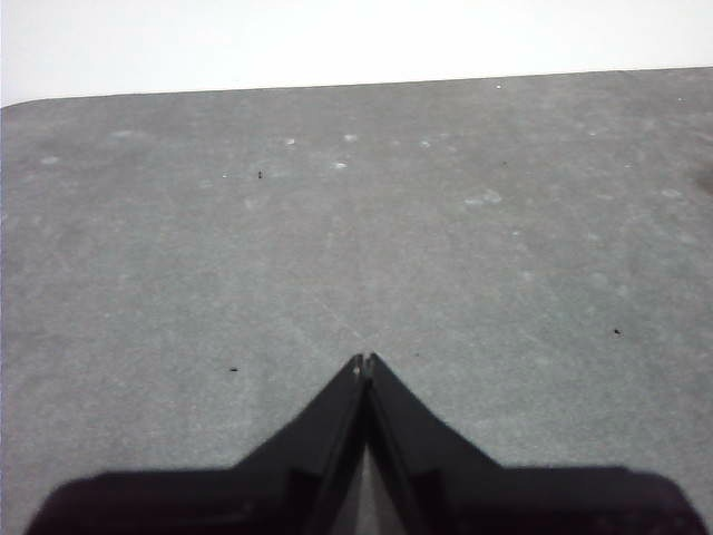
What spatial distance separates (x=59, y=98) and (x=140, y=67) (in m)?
0.116

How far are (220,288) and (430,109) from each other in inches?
15.40

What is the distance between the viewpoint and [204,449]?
0.234 metres

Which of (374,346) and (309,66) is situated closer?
(374,346)

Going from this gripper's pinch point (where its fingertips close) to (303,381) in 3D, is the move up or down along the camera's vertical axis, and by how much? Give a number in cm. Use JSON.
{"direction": "down", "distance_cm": 3.3}

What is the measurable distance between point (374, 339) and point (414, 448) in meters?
0.208

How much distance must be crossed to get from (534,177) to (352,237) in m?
0.191

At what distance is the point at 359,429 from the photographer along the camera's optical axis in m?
0.113

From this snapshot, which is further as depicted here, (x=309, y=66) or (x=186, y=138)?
(x=309, y=66)

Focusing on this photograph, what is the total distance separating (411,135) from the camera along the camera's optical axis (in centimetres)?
54.8

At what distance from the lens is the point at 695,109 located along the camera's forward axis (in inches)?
23.75

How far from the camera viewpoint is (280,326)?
0.988 feet

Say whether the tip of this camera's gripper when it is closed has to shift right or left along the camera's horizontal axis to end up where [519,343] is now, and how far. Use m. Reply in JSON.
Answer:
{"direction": "right", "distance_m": 0.088}

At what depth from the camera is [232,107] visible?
24.68 inches

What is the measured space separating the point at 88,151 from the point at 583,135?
1.696 feet

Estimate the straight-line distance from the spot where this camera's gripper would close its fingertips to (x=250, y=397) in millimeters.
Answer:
143

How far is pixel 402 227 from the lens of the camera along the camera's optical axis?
1.288 ft

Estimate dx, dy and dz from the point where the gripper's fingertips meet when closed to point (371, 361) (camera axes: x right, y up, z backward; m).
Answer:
(0.002, 0.003, 0.004)

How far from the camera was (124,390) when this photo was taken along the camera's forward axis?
0.263 m

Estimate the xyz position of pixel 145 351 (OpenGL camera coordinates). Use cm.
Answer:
(-12.3, -4.7, -28.6)

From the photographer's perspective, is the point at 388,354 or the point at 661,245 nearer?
the point at 388,354

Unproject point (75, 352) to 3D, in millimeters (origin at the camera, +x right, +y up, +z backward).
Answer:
(-162, -47, -285)

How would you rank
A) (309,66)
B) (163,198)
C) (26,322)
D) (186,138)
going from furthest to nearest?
1. (309,66)
2. (186,138)
3. (163,198)
4. (26,322)

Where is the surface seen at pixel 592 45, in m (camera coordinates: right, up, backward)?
(0.318, 0.313, -0.713)

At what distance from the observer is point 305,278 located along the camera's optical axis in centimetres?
34.0

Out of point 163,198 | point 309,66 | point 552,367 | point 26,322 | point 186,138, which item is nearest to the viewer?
point 552,367

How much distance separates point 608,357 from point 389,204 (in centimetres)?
21.0
